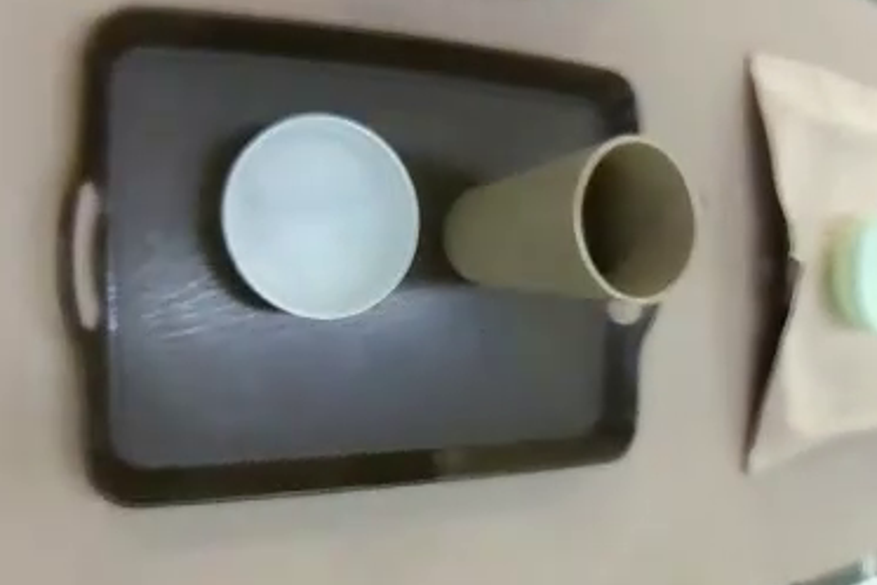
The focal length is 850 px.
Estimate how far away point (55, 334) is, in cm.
46.7
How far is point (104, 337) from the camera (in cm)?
48.2
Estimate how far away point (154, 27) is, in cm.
47.9
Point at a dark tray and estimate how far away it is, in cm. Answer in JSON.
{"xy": [146, 362], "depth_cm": 49.7}
